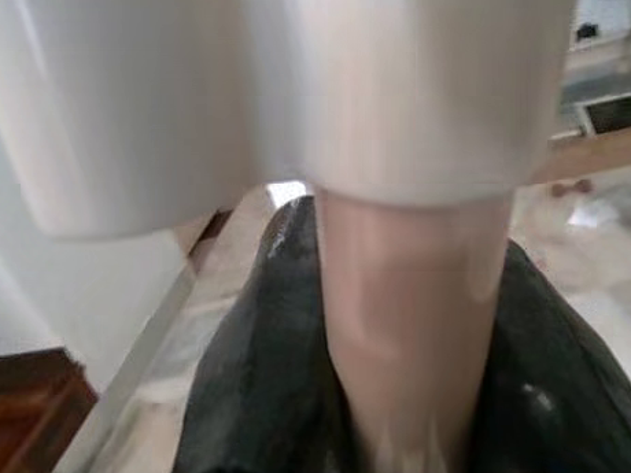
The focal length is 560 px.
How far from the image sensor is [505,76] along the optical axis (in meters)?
0.06

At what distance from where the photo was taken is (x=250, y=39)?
0.07 m

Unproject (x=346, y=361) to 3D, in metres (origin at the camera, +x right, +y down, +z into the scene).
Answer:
(0.004, 0.015, 0.064)

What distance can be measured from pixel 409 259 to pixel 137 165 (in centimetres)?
3.6

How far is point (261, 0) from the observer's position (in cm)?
6.5

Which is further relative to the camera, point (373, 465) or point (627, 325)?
point (627, 325)

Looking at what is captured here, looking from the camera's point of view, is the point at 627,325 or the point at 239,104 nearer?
the point at 239,104

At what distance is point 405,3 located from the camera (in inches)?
2.27

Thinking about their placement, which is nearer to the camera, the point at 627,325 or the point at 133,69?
the point at 133,69

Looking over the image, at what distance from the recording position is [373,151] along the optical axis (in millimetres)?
66

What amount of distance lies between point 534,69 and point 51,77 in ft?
0.18

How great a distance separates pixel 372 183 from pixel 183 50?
0.03 m

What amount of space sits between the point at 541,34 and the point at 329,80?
0.080ft

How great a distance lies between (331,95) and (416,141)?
1.2cm

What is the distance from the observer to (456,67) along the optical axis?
60 mm

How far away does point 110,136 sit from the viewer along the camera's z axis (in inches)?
2.61

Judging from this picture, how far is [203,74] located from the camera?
2.62 inches

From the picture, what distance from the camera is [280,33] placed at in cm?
6.6

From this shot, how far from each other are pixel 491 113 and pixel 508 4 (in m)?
0.01

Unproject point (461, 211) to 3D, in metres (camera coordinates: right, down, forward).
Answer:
(0.019, -0.003, 0.071)

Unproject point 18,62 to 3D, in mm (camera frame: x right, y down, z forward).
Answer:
(-34, -20, 63)
